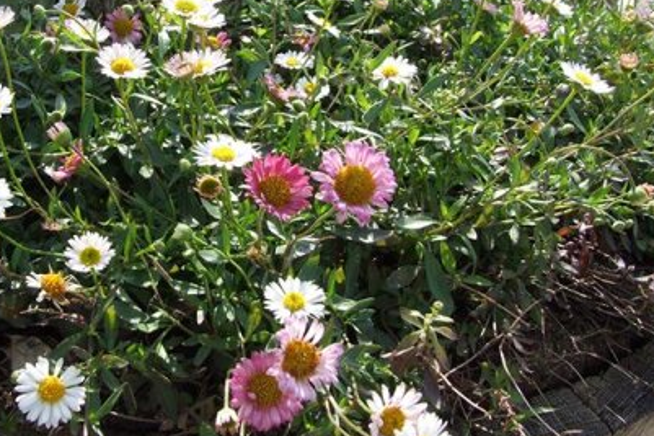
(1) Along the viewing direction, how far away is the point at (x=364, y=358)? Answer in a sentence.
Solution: I'd estimate 41.0 cm.
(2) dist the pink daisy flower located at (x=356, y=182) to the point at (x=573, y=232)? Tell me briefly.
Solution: About 11.3 cm.
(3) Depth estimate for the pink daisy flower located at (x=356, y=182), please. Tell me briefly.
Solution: 41.0 cm, roughly.
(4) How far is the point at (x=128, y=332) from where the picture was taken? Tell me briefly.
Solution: About 43.0 cm.
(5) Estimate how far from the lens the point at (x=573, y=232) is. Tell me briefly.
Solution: 48.6 cm, roughly.
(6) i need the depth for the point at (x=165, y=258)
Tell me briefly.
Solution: Roughly 43.2 cm.
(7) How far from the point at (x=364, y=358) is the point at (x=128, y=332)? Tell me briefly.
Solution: 7.1 cm or so.
